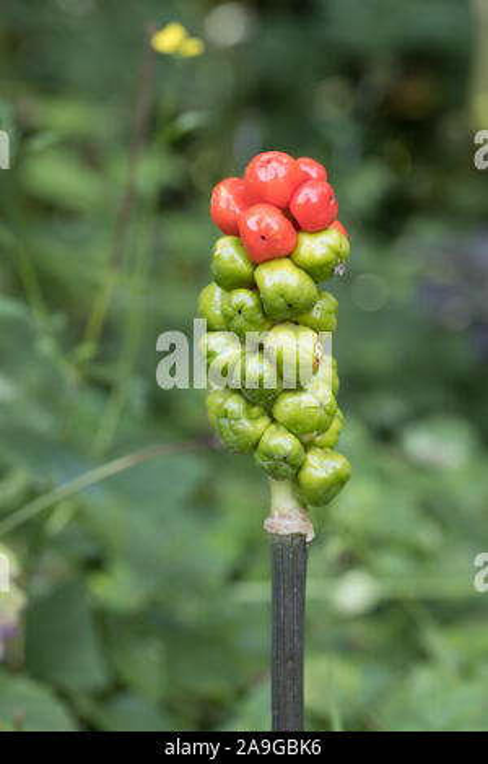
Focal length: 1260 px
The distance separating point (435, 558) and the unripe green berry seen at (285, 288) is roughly 21 centimeters.
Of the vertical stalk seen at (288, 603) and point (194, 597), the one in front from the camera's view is the vertical stalk seen at (288, 603).
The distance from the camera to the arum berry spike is 20 centimeters.
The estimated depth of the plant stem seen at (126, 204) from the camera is 31 centimeters.
